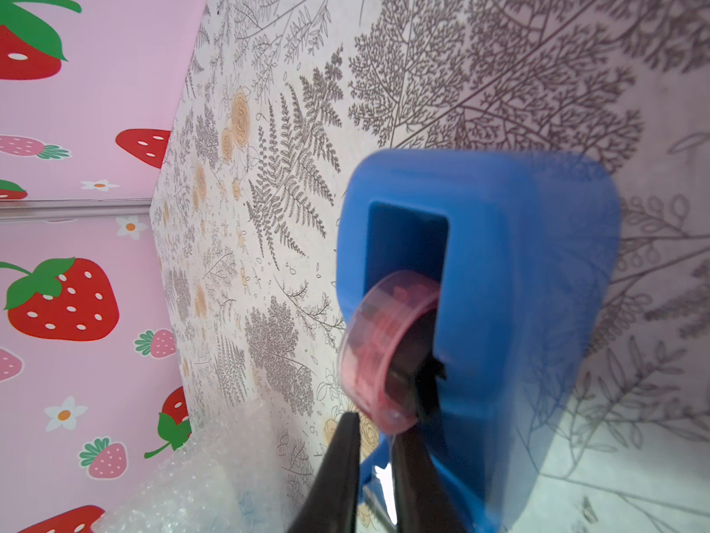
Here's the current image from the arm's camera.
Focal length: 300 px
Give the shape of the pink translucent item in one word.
round
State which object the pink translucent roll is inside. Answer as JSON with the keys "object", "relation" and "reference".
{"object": "pink translucent roll", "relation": "in", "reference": "blue tape dispenser"}
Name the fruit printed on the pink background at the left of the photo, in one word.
strawberry
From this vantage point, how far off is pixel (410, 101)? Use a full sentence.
The picture puts pixel (410, 101) at a depth of 4.6 inches.
